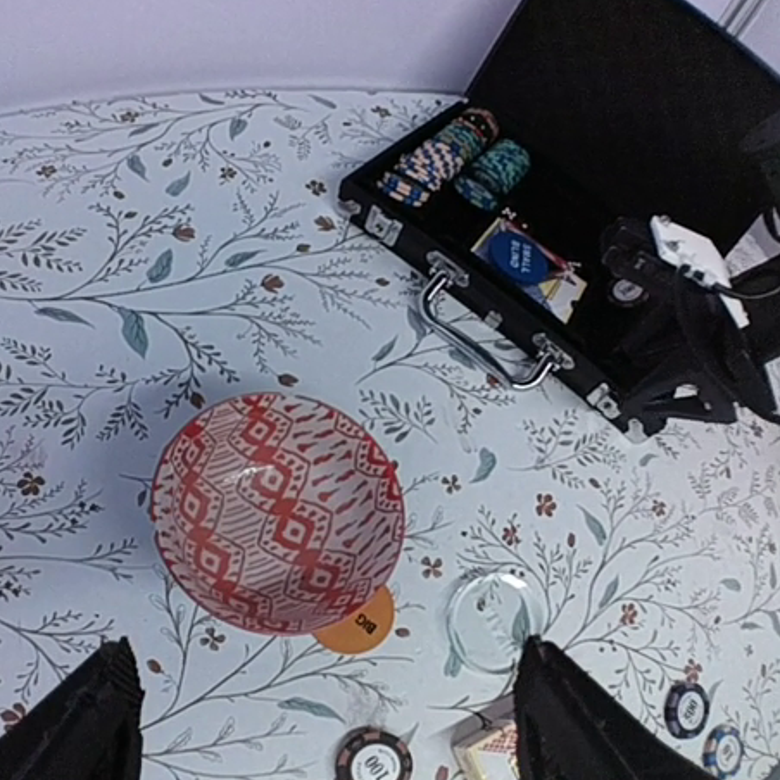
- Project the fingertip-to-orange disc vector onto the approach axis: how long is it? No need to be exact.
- 0.14 metres
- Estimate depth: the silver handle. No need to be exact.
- 0.40 metres
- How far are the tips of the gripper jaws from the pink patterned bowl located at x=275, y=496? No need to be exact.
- 0.22 metres
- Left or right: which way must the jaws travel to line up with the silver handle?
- right
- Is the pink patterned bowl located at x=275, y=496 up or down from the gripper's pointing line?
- down
